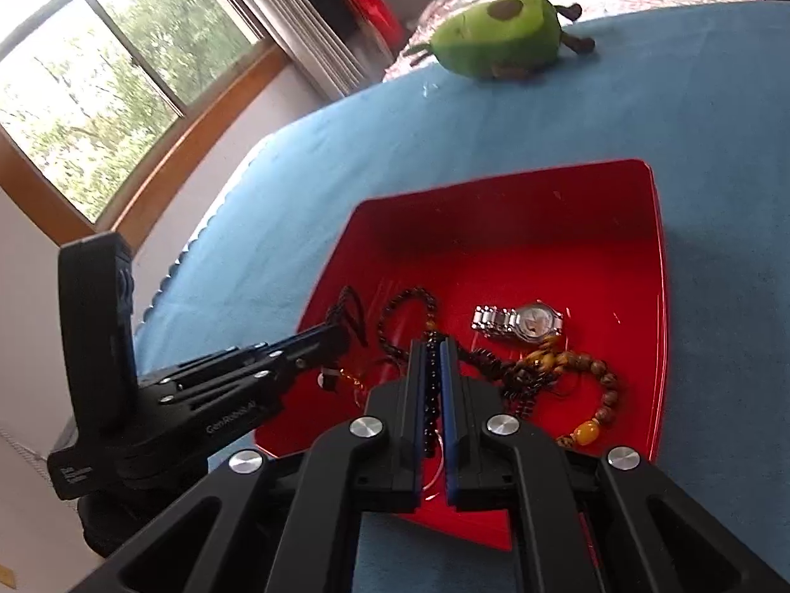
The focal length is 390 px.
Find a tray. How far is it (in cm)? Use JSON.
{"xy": [566, 237], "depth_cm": 29.5}
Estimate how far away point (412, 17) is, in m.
2.46
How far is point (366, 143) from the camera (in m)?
0.58
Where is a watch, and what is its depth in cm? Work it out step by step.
Position in the image: (531, 323)
Edge pixels: (472, 328), (563, 319)
Size in the image = √((563 − 472)² + (328 − 319)²) = 91 px
True size ≈ 6.4 cm
Distance = focal length × true size ÷ size in the image = 390 × 6.4 ÷ 91 = 27.4 cm
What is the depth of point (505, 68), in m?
0.47
